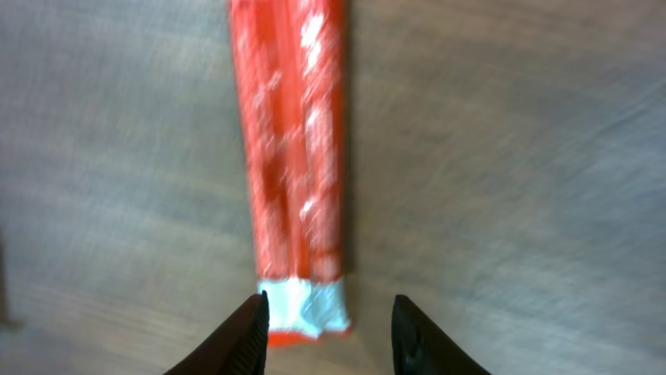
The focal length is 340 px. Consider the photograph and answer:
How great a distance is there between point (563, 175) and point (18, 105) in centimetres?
17.6

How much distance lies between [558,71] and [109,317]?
0.610 ft

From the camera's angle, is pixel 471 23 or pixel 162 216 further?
pixel 162 216

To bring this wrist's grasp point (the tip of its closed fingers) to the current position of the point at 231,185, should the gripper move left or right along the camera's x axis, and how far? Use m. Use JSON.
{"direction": "left", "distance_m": 0.033}

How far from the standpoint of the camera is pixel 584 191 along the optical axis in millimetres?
96

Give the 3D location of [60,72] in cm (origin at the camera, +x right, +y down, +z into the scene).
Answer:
(-8.7, -3.7, 10.8)

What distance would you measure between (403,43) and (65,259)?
0.499 feet

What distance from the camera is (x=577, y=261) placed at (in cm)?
10.4

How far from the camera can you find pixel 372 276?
0.384 ft

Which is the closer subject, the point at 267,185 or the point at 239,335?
the point at 239,335

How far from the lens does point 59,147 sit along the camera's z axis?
0.118 m

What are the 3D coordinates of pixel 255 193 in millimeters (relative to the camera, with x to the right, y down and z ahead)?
(-24, 2, 107)

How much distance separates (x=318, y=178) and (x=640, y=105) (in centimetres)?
8.7

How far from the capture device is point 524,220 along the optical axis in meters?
0.102

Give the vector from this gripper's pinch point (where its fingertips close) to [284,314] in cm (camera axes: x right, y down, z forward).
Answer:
(-1.6, 1.0, 2.5)

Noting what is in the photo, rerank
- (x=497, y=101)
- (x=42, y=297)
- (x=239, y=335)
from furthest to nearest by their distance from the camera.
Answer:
1. (x=42, y=297)
2. (x=497, y=101)
3. (x=239, y=335)

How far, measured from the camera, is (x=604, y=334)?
11.2 cm

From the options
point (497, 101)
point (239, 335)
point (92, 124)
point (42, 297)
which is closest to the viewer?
point (239, 335)

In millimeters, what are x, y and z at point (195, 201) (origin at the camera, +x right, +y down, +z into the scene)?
(-47, 5, 117)

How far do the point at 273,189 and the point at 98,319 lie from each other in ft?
0.357

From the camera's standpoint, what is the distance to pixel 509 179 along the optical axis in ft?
0.323

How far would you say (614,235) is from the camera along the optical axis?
3.92 inches

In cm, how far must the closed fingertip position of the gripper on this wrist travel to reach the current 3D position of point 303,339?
3.7

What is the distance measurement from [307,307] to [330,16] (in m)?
0.092

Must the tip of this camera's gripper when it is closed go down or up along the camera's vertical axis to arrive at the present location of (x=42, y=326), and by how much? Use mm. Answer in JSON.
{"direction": "down", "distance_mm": 29}

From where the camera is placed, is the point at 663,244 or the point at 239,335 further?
the point at 663,244

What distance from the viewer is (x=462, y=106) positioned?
93mm
